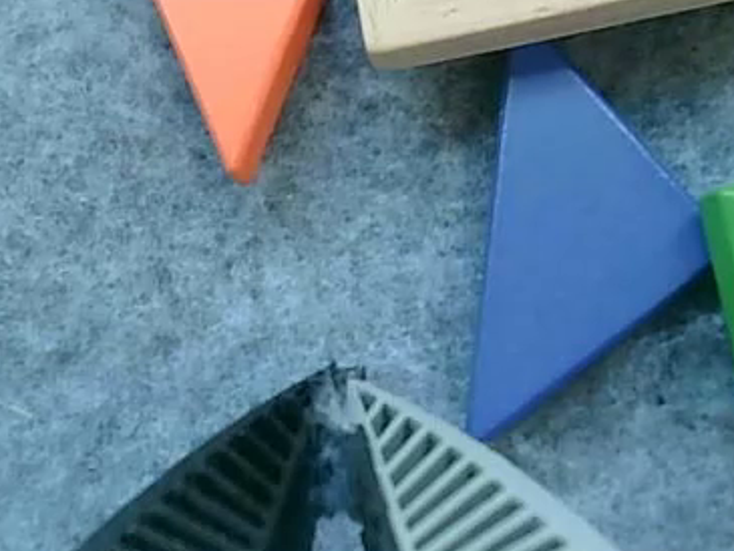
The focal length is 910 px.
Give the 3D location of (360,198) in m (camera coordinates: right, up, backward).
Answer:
(-0.001, 0.012, -0.142)

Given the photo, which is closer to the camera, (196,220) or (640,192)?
(640,192)

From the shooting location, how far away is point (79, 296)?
151mm

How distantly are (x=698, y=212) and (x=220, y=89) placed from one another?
7.0 centimetres

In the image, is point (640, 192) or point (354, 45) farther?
point (354, 45)

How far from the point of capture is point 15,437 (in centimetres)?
15.1

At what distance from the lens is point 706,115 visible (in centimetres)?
13.2

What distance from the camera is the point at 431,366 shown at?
0.137 m

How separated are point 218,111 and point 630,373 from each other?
0.233ft

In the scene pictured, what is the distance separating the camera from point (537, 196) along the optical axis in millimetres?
126

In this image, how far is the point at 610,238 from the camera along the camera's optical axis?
0.404ft

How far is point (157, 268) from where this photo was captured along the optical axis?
0.149m

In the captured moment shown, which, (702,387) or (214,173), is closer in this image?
(702,387)

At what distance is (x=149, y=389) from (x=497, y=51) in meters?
0.077

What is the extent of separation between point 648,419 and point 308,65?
0.076 meters

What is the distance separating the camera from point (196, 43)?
137 mm

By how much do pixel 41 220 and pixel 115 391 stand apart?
0.032 metres

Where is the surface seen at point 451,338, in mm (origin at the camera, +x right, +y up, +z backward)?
(13, -10, -137)

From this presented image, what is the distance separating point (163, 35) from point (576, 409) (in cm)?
9.0

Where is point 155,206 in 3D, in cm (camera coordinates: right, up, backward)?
(-3.4, 1.1, -15.0)

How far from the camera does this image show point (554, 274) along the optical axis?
4.91 inches
